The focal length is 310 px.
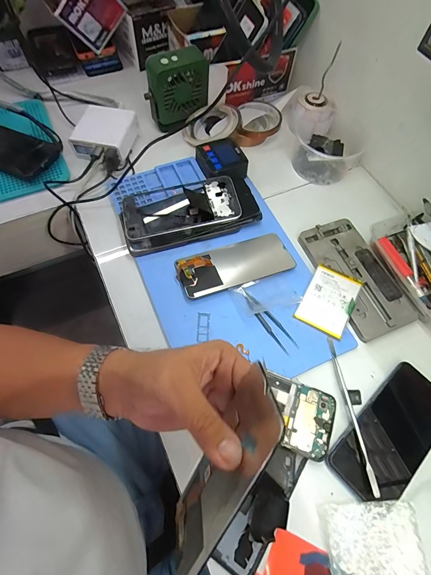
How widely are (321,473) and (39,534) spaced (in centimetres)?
26.7

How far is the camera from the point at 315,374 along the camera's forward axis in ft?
1.247

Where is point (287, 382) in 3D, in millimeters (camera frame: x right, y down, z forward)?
(85, 112, 364)

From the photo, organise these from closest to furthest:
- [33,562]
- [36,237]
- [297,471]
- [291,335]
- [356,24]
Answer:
[33,562]
[297,471]
[291,335]
[36,237]
[356,24]

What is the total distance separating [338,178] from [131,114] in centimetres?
37.0

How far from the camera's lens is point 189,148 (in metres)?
0.567

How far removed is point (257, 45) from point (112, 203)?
35.8cm

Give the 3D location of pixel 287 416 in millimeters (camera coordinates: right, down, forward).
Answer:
(80, 143, 346)

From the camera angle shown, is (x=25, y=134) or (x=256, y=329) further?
(x=25, y=134)

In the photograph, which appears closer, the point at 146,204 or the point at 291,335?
the point at 291,335

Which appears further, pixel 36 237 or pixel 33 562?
pixel 36 237

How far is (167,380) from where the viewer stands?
205 mm

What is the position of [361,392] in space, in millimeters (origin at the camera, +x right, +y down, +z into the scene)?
(175, 126, 373)

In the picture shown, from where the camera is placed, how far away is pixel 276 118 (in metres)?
0.574

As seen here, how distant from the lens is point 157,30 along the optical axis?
61.2 centimetres

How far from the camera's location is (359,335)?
15.95 inches

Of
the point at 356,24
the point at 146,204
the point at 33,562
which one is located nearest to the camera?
the point at 33,562

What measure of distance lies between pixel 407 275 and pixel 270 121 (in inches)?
14.18

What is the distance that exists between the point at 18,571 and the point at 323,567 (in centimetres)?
26.2

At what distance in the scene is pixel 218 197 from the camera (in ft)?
1.495

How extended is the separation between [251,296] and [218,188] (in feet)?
0.565

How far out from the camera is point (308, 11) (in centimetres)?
51.8

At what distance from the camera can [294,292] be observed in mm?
420
